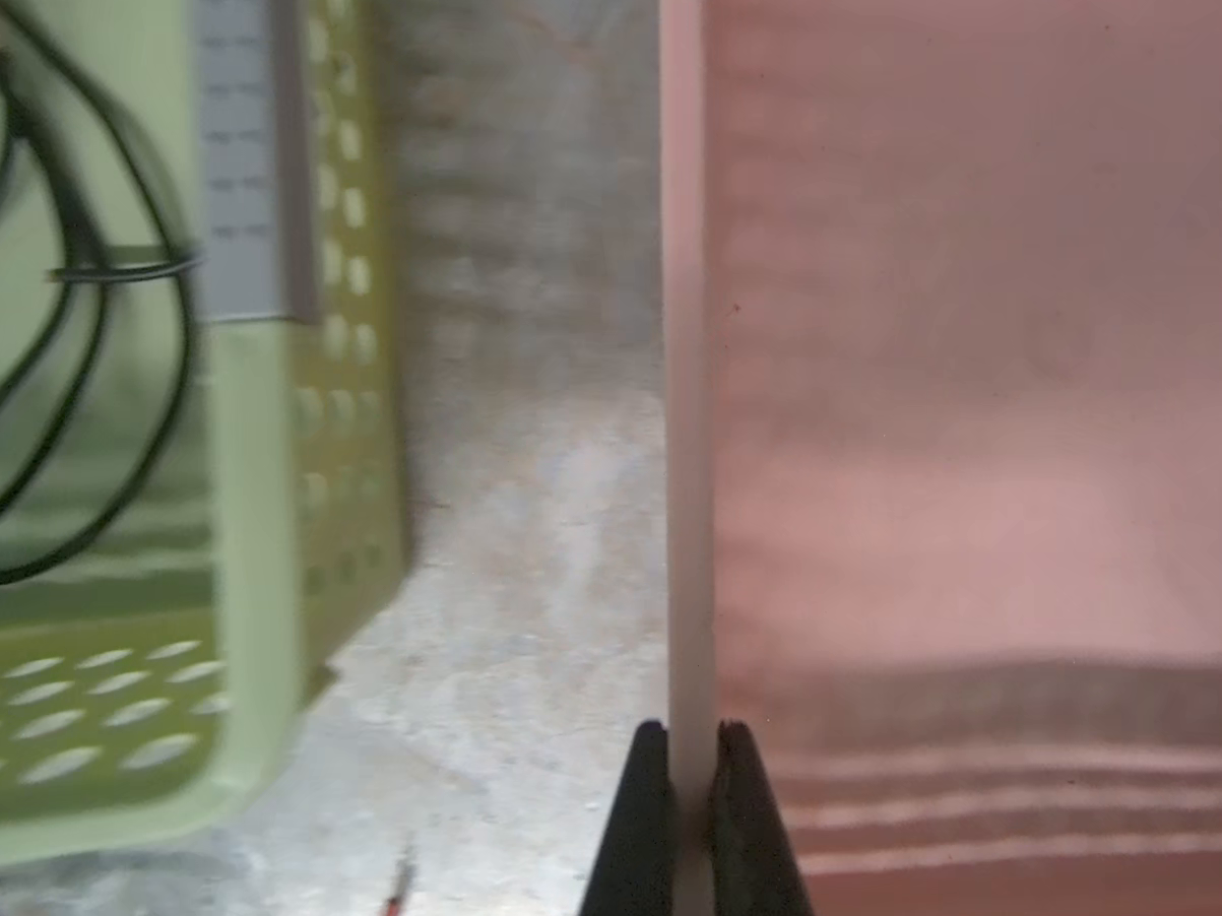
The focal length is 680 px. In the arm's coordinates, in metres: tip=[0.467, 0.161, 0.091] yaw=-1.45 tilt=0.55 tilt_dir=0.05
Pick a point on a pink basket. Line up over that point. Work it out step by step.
Pink basket: pixel (1065, 301)
Spot straight below the gripper: (672, 609)
Error right in the image: about 0.102 m
Error up in the image: about 0.076 m
Image right, in the arm's axes = (cos(yaw), sin(yaw)) = (cos(-1.45), sin(-1.45)) = (0.121, -0.993)
Image up, in the arm's axes = (-sin(yaw), cos(yaw)) = (0.993, 0.121)
Move = error right * image right + error up * image up = 0.102 * (0.121, -0.993) + 0.076 * (0.993, 0.121) = (0.088, -0.092) m
New position = tip + move = (0.467, 0.161) + (0.088, -0.092) = (0.555, 0.069) m
Length of the move = sqrt(0.088^2 + (-0.092)^2) = 0.127 m
Lined up before moving (within 0.02 m)? 0.127 >= 0.02, so no
